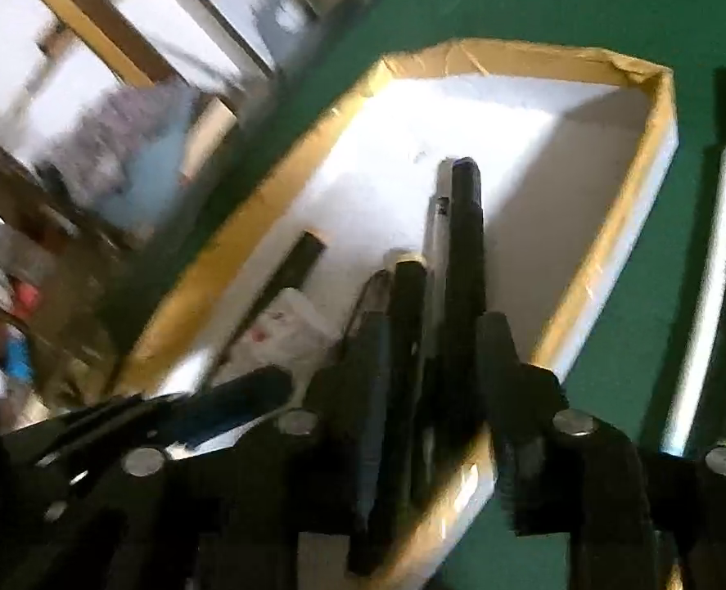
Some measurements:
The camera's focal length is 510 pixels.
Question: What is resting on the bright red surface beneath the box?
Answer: The surface is green, not red.

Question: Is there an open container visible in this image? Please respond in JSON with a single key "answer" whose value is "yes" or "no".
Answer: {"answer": "yes"}

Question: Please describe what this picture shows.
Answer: The picture shows a black robotic gripper reaching over an open white box with yellowish-brown edges, which holds several dark, slender objects and stands on a green surface, with a blurred, cluttered background at the upper left.

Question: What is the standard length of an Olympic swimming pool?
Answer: 50 metres.

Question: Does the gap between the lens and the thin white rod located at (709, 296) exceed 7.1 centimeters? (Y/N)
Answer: Y

